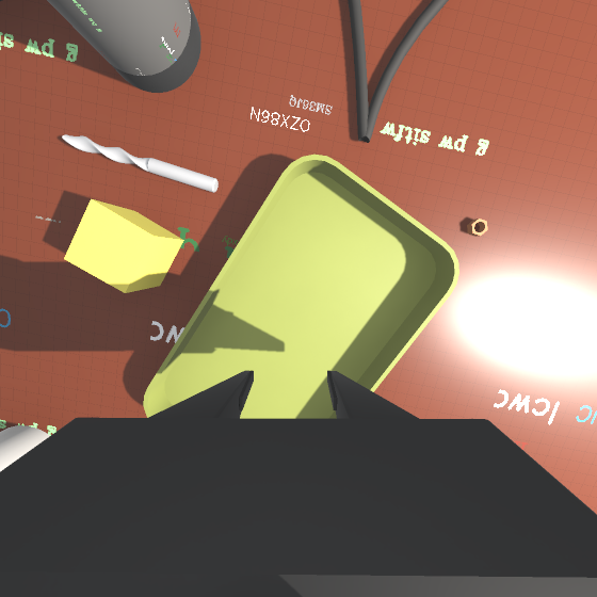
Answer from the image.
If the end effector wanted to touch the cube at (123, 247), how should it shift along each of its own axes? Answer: 88 millimeters to the left, 74 millimeters up, 5 millimeters back.
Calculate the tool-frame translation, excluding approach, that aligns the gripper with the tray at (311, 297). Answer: 14 millimeters to the right, 42 millimeters up.
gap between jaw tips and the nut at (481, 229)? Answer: Roughly 154 millimeters.
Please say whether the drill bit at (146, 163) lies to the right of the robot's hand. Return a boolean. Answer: False
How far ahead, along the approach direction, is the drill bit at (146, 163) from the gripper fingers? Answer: Roughly 24 millimeters.
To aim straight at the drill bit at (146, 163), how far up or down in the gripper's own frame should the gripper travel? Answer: 126 millimeters up.
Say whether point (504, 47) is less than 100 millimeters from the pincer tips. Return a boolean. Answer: False
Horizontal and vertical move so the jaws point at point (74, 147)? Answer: 136 millimeters to the left, 137 millimeters up.
